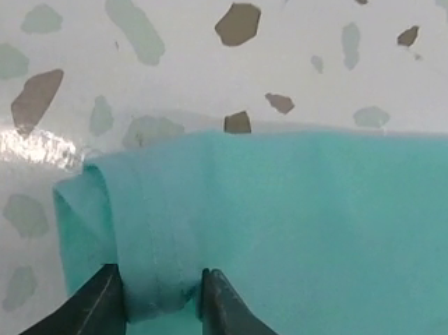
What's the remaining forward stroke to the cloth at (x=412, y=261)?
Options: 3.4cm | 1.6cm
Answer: 3.4cm
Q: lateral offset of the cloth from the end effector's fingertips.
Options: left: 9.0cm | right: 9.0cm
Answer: right: 9.0cm
